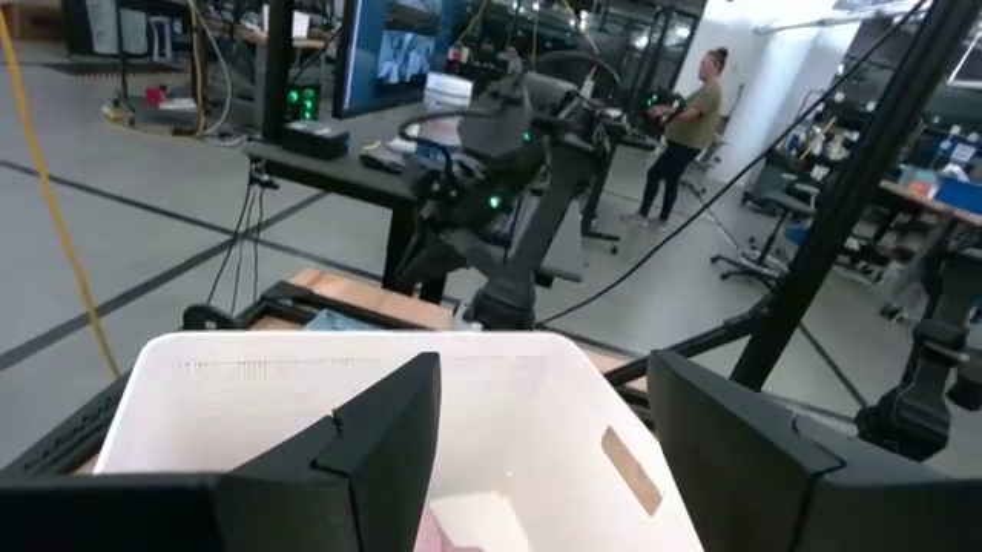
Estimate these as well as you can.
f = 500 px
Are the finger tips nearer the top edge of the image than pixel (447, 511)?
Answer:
Yes.
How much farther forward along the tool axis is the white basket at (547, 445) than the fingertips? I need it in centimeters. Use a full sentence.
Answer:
Along the gripper's pointing direction, the white basket at (547, 445) lies ahead of the fingertips by 33.5cm.
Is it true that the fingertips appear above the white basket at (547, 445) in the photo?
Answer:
Yes.
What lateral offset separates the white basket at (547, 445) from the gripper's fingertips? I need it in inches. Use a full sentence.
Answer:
Lining my fingers up with the white basket at (547, 445) takes a sideways move of 1.7in to the right.
